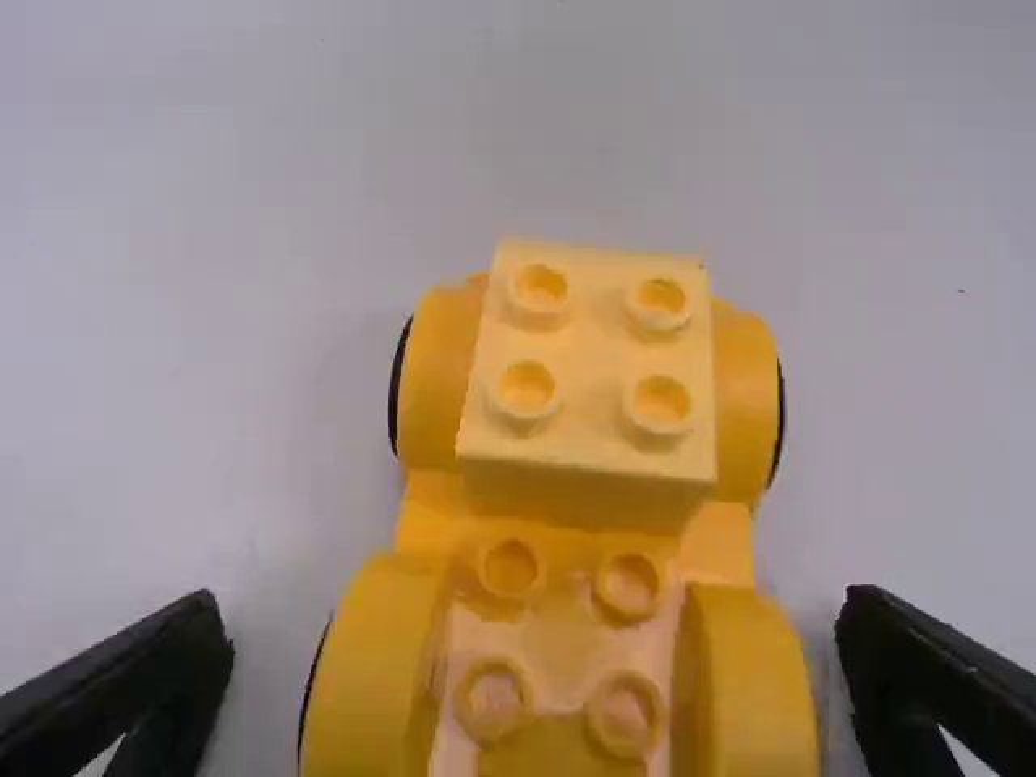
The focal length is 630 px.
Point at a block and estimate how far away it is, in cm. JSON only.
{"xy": [591, 366], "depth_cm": 8.3}
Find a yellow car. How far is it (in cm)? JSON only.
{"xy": [390, 690], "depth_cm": 6.7}
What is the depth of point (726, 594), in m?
0.081
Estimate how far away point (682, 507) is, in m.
0.080
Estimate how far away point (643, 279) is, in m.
0.089
